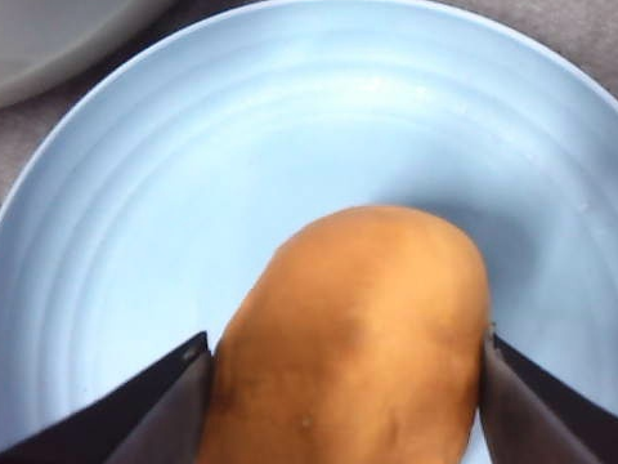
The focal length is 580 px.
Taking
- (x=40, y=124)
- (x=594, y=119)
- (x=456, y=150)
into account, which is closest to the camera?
(x=594, y=119)

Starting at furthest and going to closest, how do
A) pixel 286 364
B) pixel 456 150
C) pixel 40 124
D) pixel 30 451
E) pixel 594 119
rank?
pixel 40 124
pixel 456 150
pixel 594 119
pixel 286 364
pixel 30 451

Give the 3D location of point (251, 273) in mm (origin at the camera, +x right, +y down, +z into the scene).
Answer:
(-17, 13, 177)

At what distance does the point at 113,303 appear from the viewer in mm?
185

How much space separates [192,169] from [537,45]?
0.106m

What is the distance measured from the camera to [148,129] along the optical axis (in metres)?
0.181

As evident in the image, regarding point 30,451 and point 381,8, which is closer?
point 30,451

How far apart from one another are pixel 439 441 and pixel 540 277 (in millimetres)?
71

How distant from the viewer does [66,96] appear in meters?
0.204

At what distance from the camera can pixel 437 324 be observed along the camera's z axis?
113 millimetres

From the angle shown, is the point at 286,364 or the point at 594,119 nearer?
the point at 286,364

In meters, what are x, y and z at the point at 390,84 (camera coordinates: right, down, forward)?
(0.024, -0.044, 0.172)

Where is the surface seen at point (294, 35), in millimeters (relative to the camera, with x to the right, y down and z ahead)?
(-4, -57, 170)

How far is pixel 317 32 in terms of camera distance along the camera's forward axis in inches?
6.66

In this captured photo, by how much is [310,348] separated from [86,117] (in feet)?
0.355

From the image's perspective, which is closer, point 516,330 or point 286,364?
point 286,364

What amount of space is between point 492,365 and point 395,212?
0.039m

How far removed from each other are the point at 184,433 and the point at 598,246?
11.6 centimetres

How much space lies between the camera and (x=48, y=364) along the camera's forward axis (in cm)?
18.3

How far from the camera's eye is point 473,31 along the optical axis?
0.155m

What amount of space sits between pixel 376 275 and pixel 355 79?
82 millimetres

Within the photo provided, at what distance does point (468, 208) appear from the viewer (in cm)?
16.6

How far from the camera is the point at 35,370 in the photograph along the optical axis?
0.594 feet
